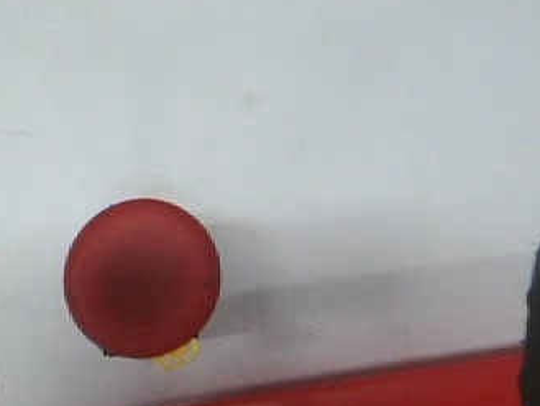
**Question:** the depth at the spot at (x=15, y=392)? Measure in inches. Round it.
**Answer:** 10

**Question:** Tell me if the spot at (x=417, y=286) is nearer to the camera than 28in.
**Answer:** yes

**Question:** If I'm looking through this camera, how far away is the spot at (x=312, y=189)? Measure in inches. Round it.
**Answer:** 11

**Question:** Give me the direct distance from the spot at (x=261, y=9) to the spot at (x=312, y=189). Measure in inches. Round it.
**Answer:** 3

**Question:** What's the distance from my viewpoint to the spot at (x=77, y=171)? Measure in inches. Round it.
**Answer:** 11

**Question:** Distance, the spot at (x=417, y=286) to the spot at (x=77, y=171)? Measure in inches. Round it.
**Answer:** 5

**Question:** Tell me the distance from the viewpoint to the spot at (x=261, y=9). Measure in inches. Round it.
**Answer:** 12

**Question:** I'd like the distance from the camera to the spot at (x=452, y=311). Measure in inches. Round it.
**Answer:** 11

